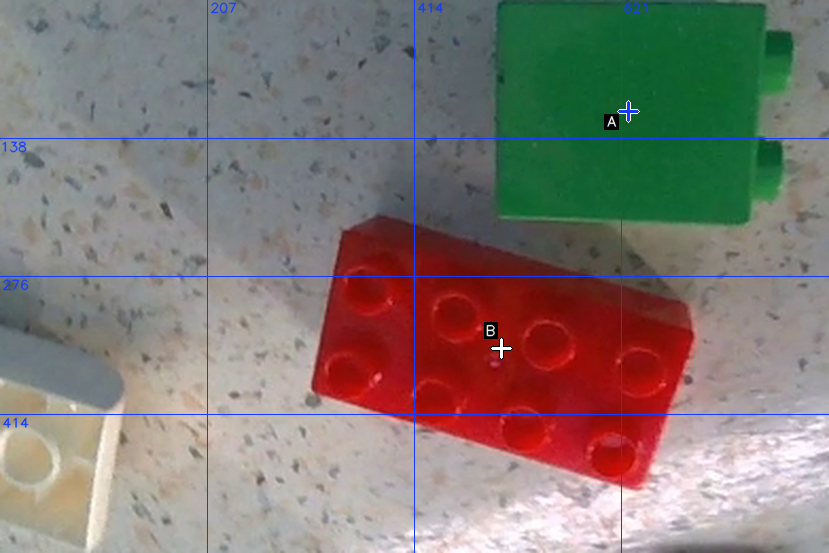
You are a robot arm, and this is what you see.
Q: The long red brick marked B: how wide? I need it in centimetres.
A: Approximately 3.4 cm
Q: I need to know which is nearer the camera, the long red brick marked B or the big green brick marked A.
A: The big green brick
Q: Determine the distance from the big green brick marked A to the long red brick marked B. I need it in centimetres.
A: Approximately 4.7 cm
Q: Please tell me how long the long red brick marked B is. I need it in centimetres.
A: Approximately 6.2 cm
